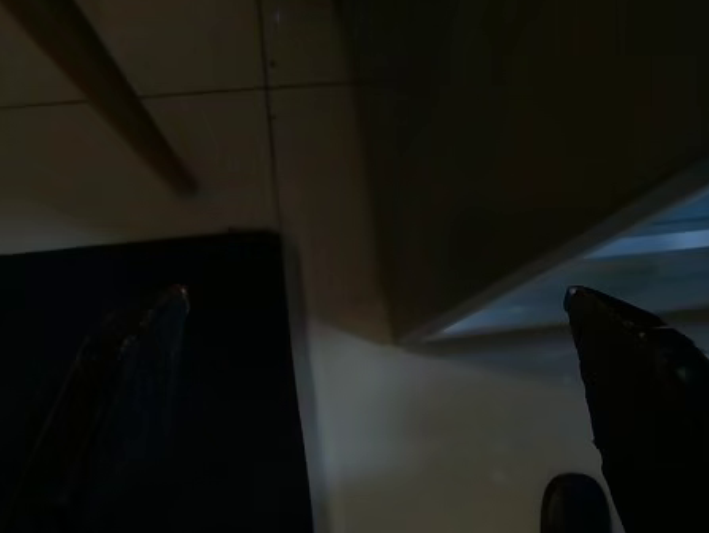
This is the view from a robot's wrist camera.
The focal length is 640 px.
sensor-to-surface at (403, 376) distance	67 centimeters.
the surface at (606, 348) distance to camera	10 centimeters.
Euclidean the surface at (659, 197)–the surface at (606, 348)	12 centimeters.
the surface at (654, 202) distance from viewpoint	20 centimeters.
